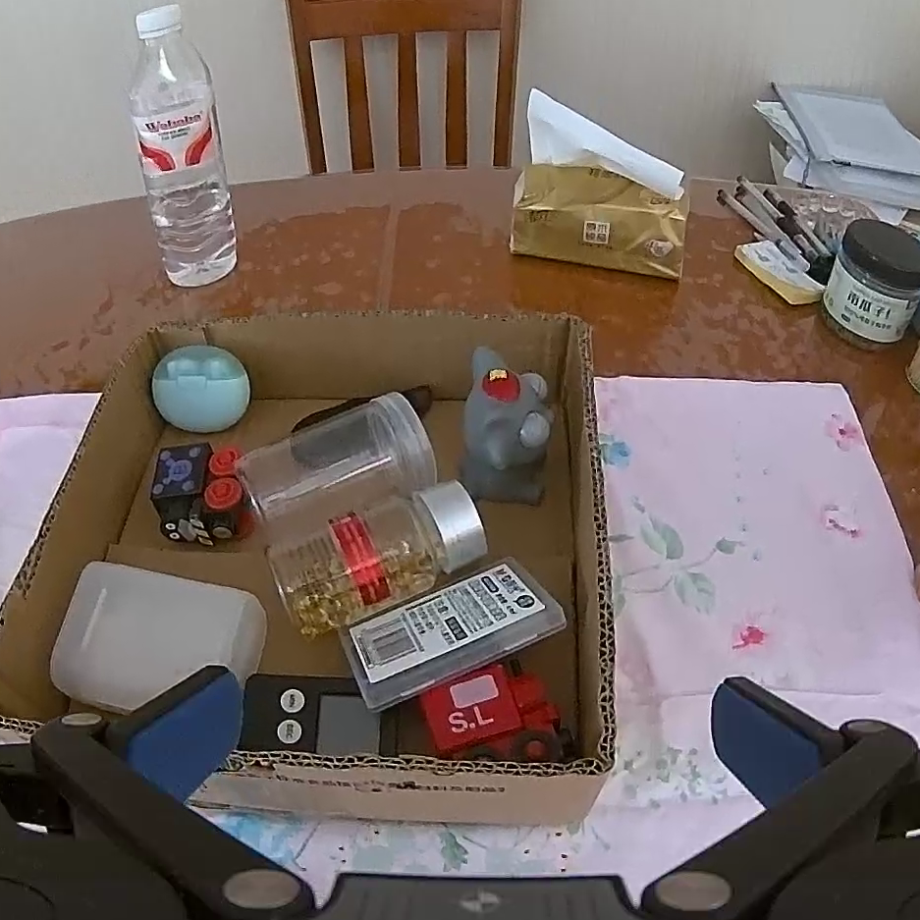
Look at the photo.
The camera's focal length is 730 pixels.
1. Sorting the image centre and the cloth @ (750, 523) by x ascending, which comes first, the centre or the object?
the centre
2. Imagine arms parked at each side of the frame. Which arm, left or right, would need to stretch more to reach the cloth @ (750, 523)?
left
